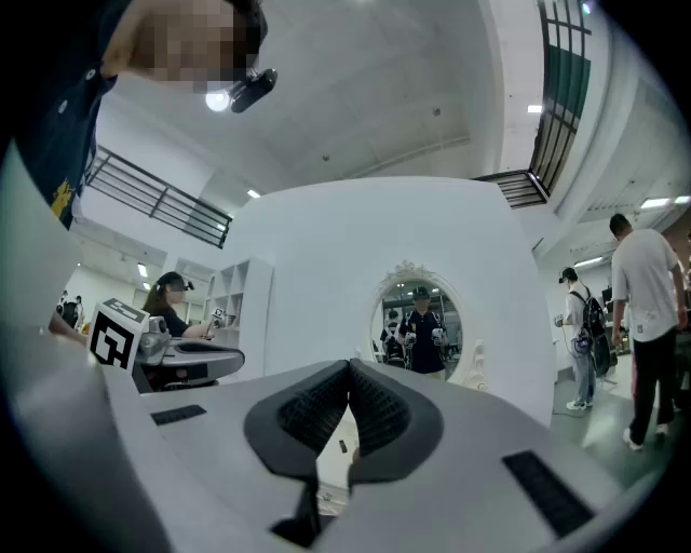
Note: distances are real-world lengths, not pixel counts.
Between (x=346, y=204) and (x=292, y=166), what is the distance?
166.05 inches

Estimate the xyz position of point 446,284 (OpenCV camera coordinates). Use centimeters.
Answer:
(50.1, 3.8, 75.6)

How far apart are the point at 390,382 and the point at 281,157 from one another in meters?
5.533

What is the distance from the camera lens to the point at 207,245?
2.889 metres

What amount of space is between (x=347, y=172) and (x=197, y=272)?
492.8cm

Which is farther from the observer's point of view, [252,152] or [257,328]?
[252,152]

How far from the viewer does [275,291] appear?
58.90 inches

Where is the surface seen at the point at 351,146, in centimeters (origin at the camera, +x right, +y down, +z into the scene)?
(10.1, -360.2, 379.4)

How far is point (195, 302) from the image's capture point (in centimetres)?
395.6

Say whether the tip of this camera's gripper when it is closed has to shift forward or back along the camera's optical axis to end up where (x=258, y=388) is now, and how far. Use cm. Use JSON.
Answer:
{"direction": "back", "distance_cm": 4.3}

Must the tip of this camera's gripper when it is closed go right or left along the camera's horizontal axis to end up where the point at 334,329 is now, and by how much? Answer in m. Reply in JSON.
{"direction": "left", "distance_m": 0.083}

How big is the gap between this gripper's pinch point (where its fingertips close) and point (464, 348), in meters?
0.813

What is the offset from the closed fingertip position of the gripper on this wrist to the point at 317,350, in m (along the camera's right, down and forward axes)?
(-0.198, 0.452, 0.953)

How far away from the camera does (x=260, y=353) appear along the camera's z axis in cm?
128.3

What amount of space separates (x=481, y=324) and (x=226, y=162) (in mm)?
6264

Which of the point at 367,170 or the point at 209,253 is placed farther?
the point at 367,170

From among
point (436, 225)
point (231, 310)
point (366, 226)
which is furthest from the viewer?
point (231, 310)

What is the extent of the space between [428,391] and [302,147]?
532.0 cm

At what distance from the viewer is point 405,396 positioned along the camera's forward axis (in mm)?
62

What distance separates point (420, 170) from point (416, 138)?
1007 millimetres

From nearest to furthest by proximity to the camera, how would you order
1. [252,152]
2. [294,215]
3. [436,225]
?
1. [436,225]
2. [294,215]
3. [252,152]

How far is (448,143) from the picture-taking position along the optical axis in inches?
133.14

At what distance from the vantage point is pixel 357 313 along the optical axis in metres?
0.999

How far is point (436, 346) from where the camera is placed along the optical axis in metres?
0.745

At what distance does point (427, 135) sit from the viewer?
3387mm

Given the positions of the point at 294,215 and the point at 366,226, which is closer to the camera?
the point at 366,226

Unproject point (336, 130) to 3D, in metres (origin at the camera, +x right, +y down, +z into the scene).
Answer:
(-0.295, -3.800, 3.375)
